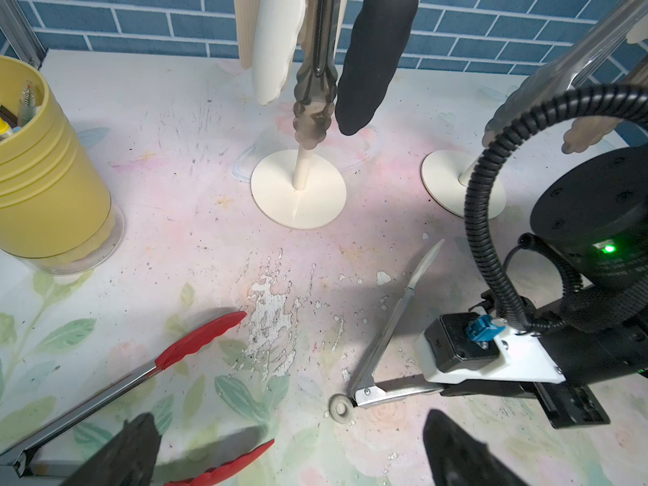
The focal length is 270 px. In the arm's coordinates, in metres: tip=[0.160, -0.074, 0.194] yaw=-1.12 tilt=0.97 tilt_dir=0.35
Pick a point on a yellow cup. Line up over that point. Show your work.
Yellow cup: at (26, 189)
Going straight down, the gripper lands at: (261, 415)
Gap right in the image ≈ -0.187 m
Gap up in the image ≈ 0.141 m
Image right, in the arm's axes = (cos(yaw), sin(yaw)) = (cos(-1.12), sin(-1.12)) = (0.436, -0.900)
Image up, in the arm's axes = (-sin(yaw), cos(yaw)) = (0.900, 0.436)
Move = gap right × image right + gap up × image up = -0.187 × (0.436, -0.900) + 0.141 × (0.900, 0.436) = (0.045, 0.230) m
Target = tip + move = (0.160, -0.074) + (0.045, 0.230) = (0.205, 0.156) m
Length of the move = √(0.045² + 0.230²) = 0.234 m
Lined up before the move (within 0.02 m)? 0.234 ≥ 0.02, so no
